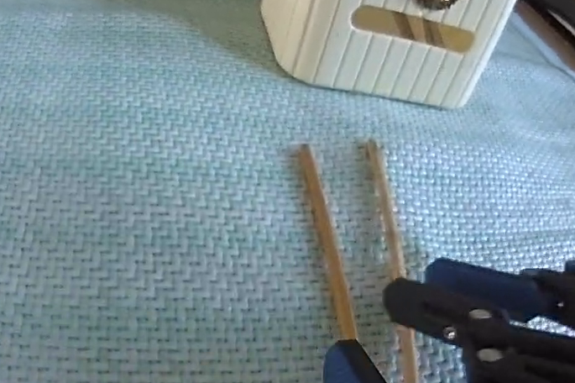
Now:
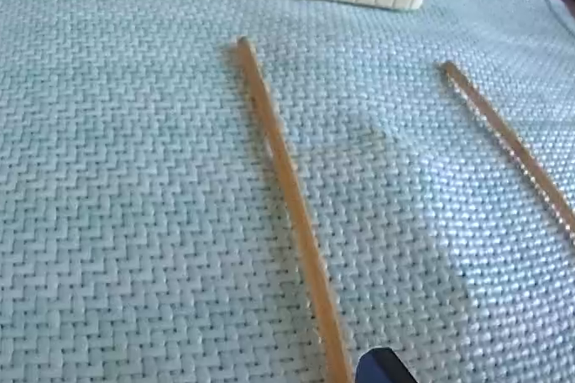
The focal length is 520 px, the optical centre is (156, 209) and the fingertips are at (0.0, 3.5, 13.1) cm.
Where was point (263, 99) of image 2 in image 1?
[322, 212]
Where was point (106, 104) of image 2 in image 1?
[179, 209]
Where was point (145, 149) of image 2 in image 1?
[216, 262]
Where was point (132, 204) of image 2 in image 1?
[203, 318]
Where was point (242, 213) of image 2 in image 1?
[299, 332]
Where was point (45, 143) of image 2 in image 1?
[123, 246]
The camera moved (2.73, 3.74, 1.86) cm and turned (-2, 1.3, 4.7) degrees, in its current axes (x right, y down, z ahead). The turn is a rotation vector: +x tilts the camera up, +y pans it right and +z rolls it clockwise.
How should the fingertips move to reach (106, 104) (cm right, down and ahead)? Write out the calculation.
Same point in image 1: (179, 209)
Lens distortion: small
Corrected for the turn = (179, 209) rotated by (2, -1.3, -4.7) degrees = (166, 189)
Disparity in y = 189 - 104 = 85 px
Pixels from centre = 189 - 209 = -20 px
Depth = (focal length × move down - pixels from centre × move ahead) / disparity = (520 × 3.74 - (-20) × 1.86) / 85 = (1944.8 - (-37.2)) / 85 = 1982 / 85 = 23.3 cm
Right of the camera = (x - centre x) × depth / focal length = (106 - 156) × 23.3 / 520 = -2.2 cm
Down from the camera = (y - centre y) × depth / focal length = (104 - 209) × 23.3 / 520 = -4.7 cm
From the fingertips = (right, down, depth) - fingertips = (-2.2, -4.7, 23.3) - (0.0, 3.5, 13.1) = (-2.2, -8.2, 10.2) cm
Between the fingers? no
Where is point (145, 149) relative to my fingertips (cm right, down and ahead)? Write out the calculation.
Same point in image 1: (216, 262)
Lens distortion: small
Corrected for the turn = (216, 262) rotated by (2, -1.3, -4.7) degrees = (207, 239)
Disparity in y = 239 - 149 = 90 px
Pixels from centre = 239 - 209 = 30 px
Depth = (focal length × move down - pixels from centre × move ahead) / disparity = (520 × 3.74 - 30 × 1.86) / 90 = (1944.8 - 55.8) / 90 = 1889 / 90 = 21.0 cm
Right of the camera = (x - centre x) × depth / focal length = (145 - 156) × 21.0 / 520 = -0.4 cm
Down from the camera = (y - centre y) × depth / focal length = (149 - 209) × 21.0 / 520 = -2.4 cm
From the fingertips = (right, down, depth) - fingertips = (-0.4, -2.4, 21.0) - (0.0, 3.5, 13.1) = (-0.4, -5.9, 7.9) cm
Between the fingers? no
